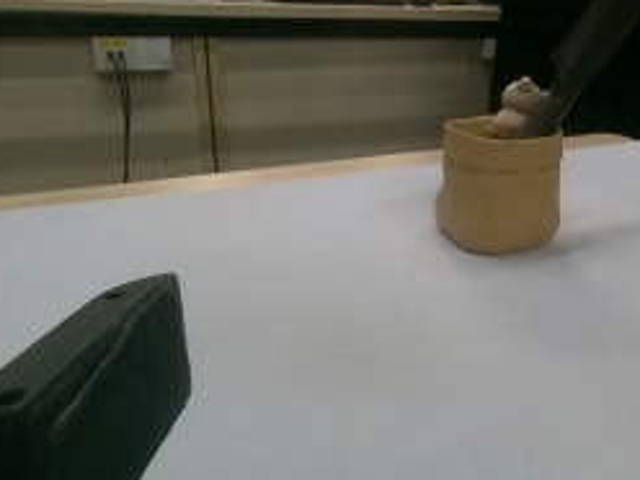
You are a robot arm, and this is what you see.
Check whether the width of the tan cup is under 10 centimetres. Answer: Yes
